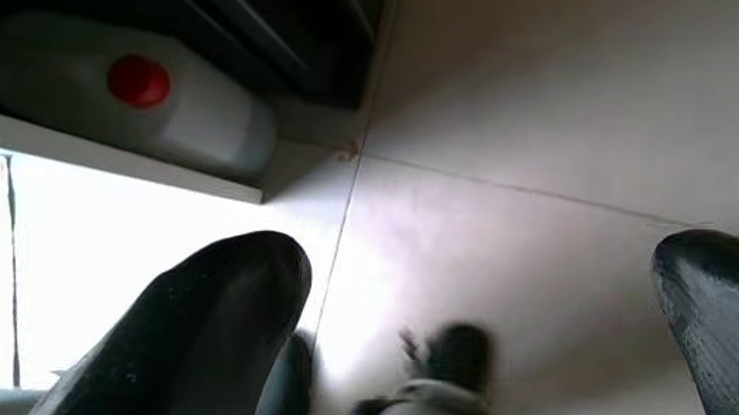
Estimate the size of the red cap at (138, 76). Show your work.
Real size: about 4.4 cm
Edges: (138, 55), (138, 108)
Apparent size = 108 - 55 = 53 px
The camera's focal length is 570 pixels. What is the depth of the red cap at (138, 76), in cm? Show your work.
Depth = focal length * real size / apparent size = 570 * 4.4 / 53 = 47.3 cm
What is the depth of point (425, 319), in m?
0.679
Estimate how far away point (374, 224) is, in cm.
69.5
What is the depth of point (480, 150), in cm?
69.6
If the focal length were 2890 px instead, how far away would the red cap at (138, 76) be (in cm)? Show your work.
Depth = focal length * real size / apparent size = 2890 * 4.4 / 53 = 239.9 cm
